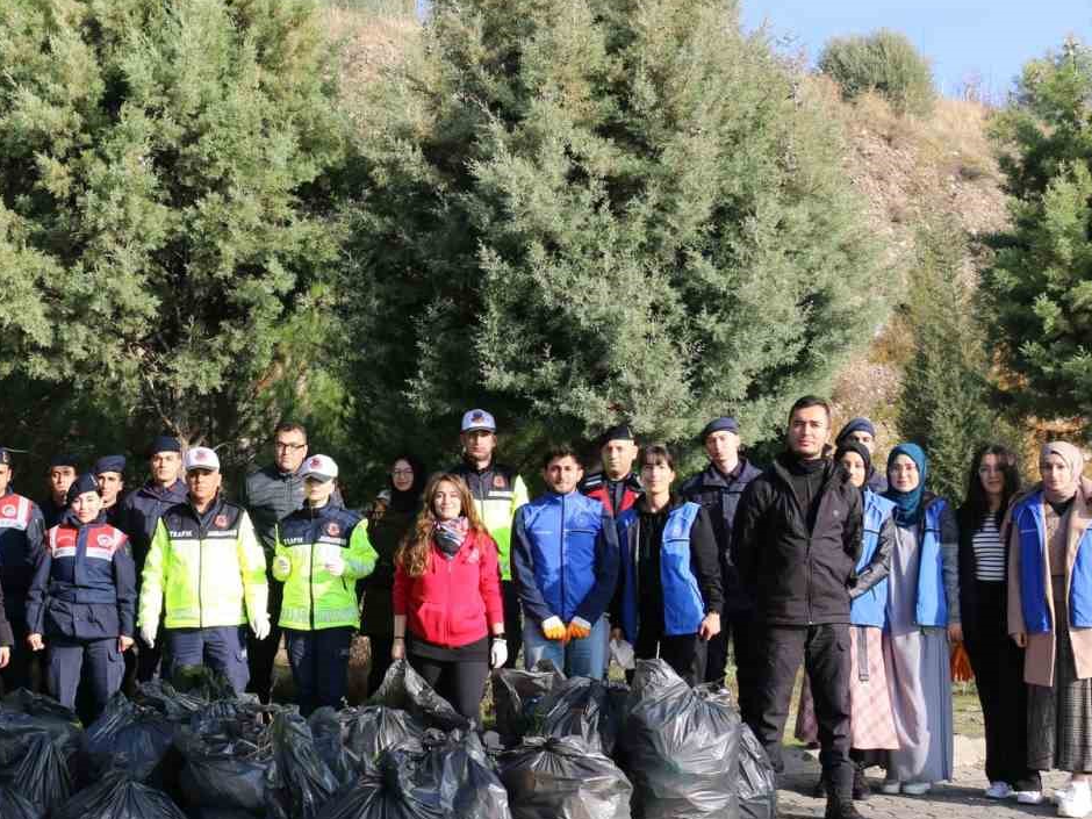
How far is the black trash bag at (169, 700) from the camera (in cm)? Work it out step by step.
Edge pixels: (138, 685), (196, 713)
Physical size ~ 32.5 cm
Size in pixels = sqrt((196 - 138)**2 + (713 - 685)**2) = 64 px
Focal length ~ 1430 px
Distance = focal length * physical size / size in pixels = 1430 * 32.5 / 64 = 726.2 cm
